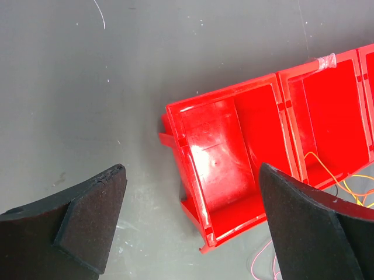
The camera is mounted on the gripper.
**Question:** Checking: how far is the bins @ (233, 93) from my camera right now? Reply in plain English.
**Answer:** Maybe 215 mm.

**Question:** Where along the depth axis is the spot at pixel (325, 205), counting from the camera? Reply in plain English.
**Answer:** It's 79 mm away.

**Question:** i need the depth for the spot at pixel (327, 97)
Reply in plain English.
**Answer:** I'd say 310 mm.

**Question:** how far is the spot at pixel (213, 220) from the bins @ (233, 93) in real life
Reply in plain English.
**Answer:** Approximately 163 mm.

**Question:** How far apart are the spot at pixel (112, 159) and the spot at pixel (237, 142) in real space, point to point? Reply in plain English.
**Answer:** Estimated: 160 mm.

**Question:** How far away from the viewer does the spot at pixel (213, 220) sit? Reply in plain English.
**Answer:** Maybe 288 mm.

